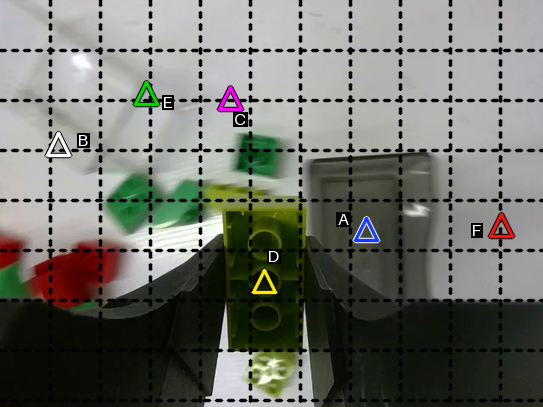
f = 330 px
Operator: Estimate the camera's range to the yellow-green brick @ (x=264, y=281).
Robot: 13.4 cm.
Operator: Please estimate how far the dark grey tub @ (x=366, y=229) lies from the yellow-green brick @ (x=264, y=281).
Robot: 15.8 cm.
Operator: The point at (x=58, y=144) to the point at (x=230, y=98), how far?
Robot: 17.3 cm.
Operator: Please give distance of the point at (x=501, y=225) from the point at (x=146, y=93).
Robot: 32.0 cm.
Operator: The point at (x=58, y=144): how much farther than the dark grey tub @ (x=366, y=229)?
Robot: 4.2 cm.
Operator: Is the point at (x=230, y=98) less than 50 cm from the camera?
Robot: Yes.
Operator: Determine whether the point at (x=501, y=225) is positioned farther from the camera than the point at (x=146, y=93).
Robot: No.
